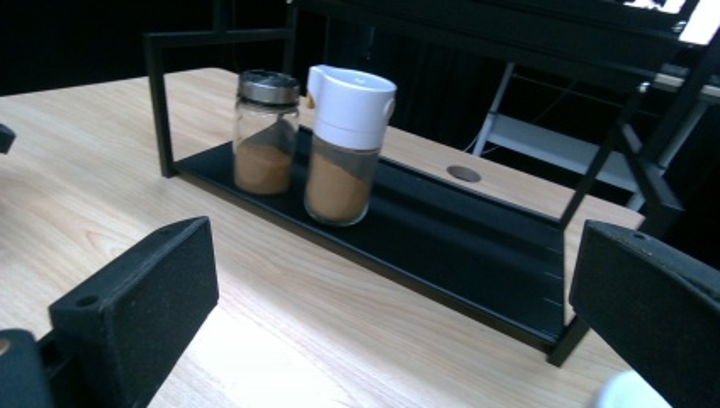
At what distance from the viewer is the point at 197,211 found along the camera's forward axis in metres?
0.31

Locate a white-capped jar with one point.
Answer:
(343,145)

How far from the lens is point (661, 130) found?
19.6 cm

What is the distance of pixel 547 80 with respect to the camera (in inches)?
61.51

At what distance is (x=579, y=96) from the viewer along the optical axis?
1.56 metres

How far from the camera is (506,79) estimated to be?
1528mm

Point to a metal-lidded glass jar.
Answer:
[265,131]

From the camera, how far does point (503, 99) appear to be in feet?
5.18

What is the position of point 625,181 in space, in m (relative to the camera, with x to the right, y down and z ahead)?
(1.156, -0.100, 1.592)

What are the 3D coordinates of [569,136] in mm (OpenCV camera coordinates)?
(932, -298, 1629)

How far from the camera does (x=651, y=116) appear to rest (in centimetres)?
151.9

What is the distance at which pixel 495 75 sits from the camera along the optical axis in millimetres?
1636
